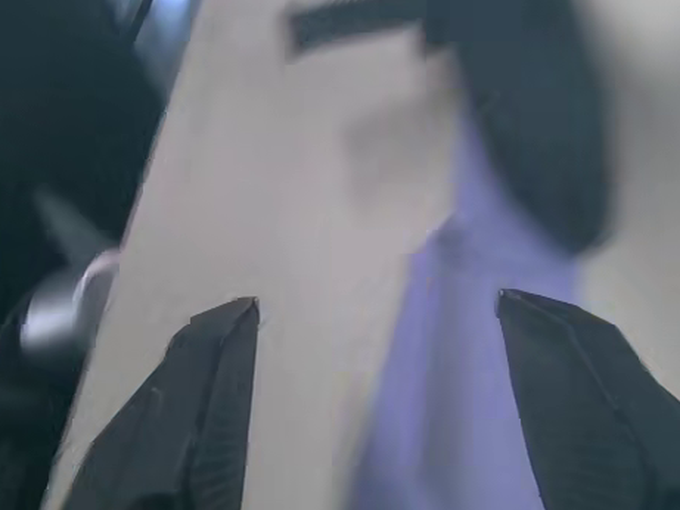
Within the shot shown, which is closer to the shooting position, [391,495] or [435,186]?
[391,495]

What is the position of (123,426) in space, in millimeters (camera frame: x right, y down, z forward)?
(-24, 19, 65)

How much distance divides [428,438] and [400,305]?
0.034 meters

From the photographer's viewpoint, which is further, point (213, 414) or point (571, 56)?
point (571, 56)

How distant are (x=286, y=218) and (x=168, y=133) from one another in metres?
0.061

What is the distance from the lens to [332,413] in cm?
13.6

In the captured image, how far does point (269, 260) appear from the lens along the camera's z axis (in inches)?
6.49

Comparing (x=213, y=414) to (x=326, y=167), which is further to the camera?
(x=326, y=167)

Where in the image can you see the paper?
(465, 414)

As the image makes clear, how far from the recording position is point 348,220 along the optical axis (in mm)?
167

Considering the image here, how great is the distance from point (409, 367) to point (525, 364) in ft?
0.166

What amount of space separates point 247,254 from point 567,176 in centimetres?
8.8

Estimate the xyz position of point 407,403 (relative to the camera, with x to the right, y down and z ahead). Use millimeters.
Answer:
(16, 34, 134)

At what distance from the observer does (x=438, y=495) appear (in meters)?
0.122

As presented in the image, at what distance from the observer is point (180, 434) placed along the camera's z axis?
6.2 centimetres

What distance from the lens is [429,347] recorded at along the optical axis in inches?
5.54

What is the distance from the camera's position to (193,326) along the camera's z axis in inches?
3.25

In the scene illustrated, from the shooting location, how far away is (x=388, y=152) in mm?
177
